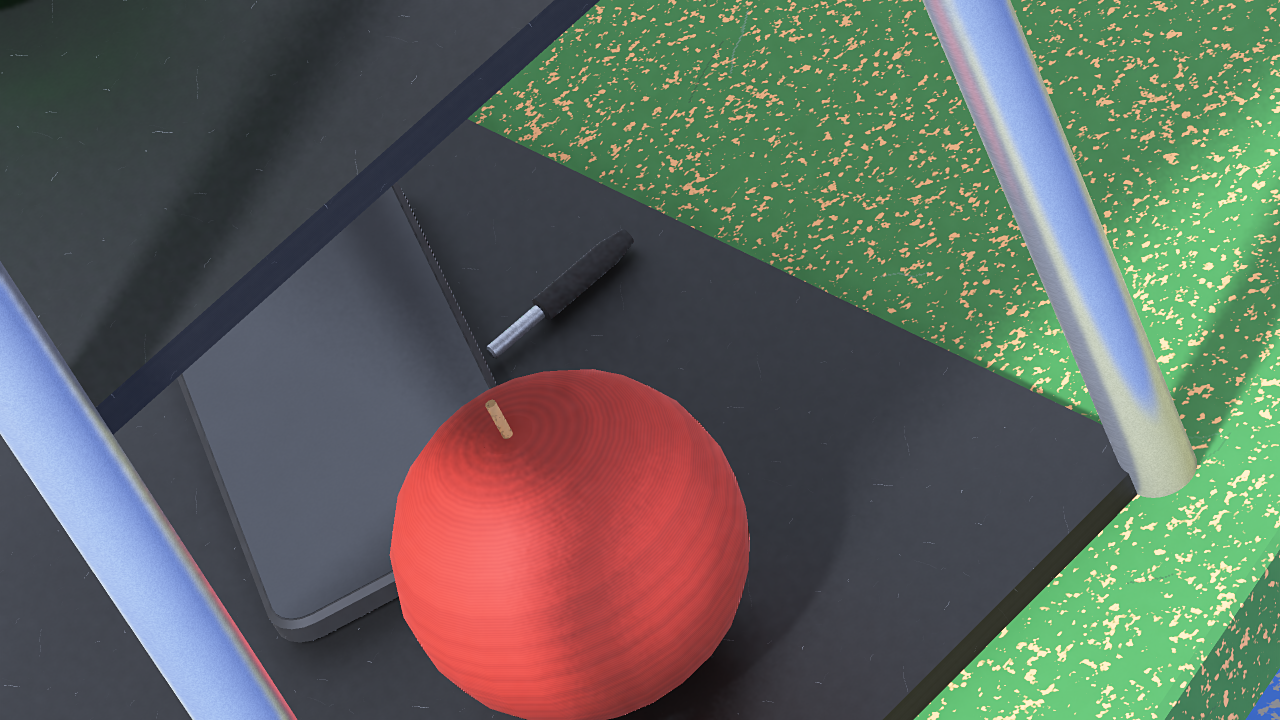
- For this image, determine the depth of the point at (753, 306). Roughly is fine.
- I'd estimate 1.05 m.
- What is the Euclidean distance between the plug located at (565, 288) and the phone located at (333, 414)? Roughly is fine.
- The distance is about 0.07 m.
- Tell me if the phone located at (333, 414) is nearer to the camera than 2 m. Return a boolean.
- true
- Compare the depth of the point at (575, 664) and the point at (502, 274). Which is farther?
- It's the point at (502, 274).
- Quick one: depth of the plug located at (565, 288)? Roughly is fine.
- That's 1.07 m.
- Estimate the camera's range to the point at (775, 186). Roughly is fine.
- Estimated at 1.09 m.
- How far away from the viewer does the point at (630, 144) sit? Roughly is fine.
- The camera is 1.13 m from the point at (630, 144).
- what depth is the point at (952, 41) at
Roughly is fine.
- Roughly 0.87 m.
